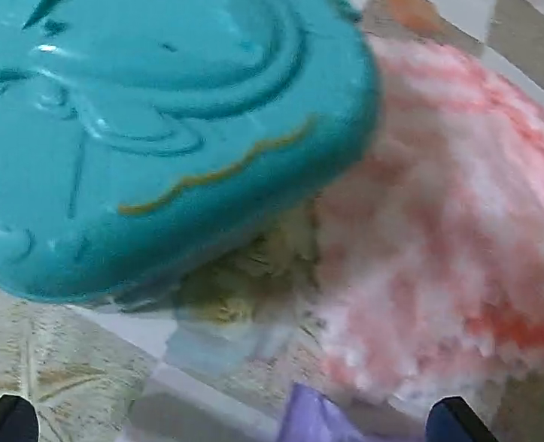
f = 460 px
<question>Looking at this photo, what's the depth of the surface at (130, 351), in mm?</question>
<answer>About 137mm.</answer>
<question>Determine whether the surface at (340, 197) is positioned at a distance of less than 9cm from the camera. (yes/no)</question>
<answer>No.</answer>
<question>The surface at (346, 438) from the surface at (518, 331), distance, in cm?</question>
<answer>About 8.4cm.</answer>
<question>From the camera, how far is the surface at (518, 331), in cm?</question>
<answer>About 15.5cm.</answer>
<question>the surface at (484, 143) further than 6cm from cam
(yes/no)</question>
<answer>Yes.</answer>
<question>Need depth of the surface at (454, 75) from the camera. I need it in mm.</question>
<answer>About 184mm.</answer>
